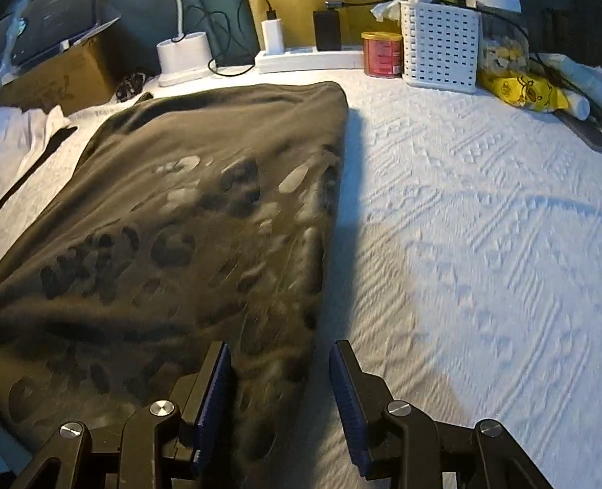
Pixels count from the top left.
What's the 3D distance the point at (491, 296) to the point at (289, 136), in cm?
16.4 centimeters

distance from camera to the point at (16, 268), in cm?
14.9 centimeters

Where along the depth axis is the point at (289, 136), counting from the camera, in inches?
8.5 inches

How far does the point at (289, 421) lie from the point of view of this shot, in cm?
9.8 centimeters

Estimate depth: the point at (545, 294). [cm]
13.1 centimeters

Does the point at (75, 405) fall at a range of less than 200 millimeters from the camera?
yes

